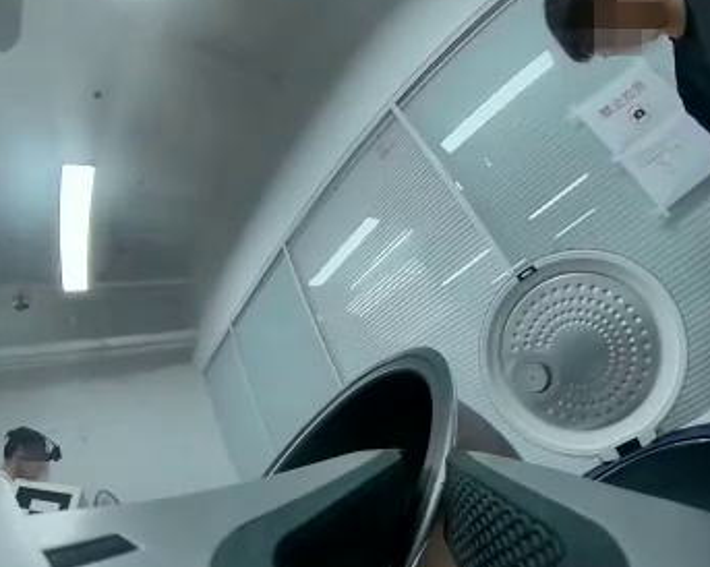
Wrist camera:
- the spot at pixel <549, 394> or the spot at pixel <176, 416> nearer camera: The spot at pixel <549, 394>
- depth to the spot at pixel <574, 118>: 0.8 meters
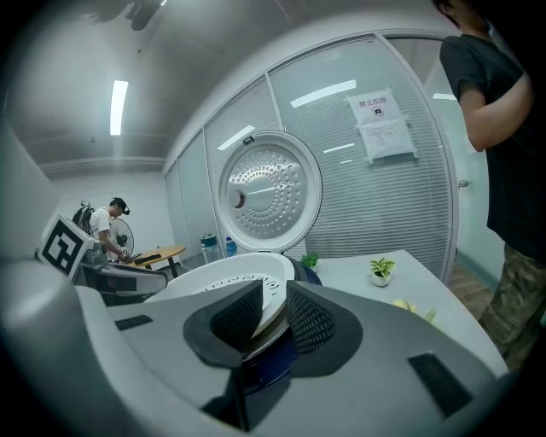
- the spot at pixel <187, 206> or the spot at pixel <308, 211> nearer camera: The spot at pixel <308, 211>
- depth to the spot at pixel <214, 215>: 1.6 meters
